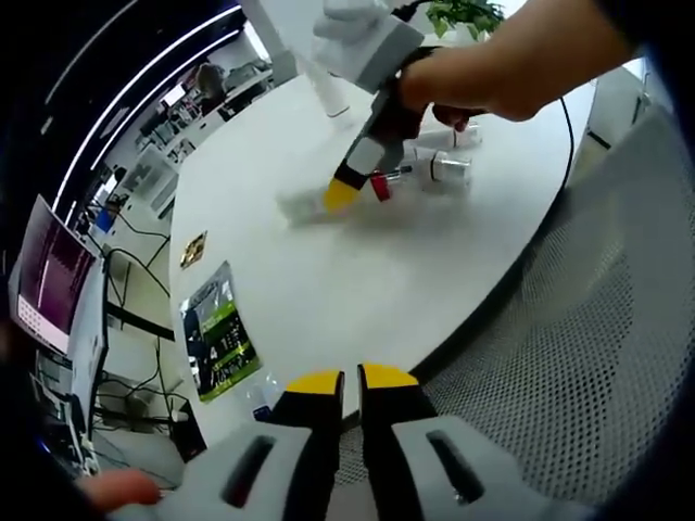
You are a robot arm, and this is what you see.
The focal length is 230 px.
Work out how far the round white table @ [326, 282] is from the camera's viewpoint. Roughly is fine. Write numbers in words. Twenty-two centimetres.
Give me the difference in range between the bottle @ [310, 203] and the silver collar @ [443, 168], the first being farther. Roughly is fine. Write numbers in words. Five centimetres.
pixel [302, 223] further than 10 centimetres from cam Yes.
